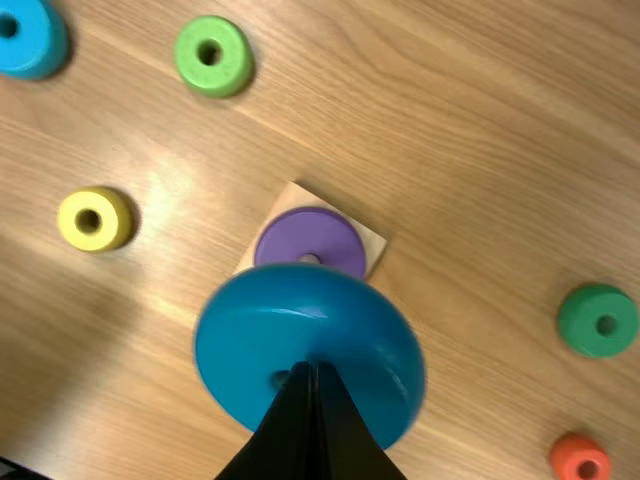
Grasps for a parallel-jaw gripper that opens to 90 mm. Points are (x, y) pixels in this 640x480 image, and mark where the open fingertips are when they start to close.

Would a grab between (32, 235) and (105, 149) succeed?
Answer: No

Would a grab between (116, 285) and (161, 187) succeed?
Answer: No

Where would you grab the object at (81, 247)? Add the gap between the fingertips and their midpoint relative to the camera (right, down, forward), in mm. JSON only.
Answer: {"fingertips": [[91, 172], [110, 263]], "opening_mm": 69, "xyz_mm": [-159, -17, 290]}

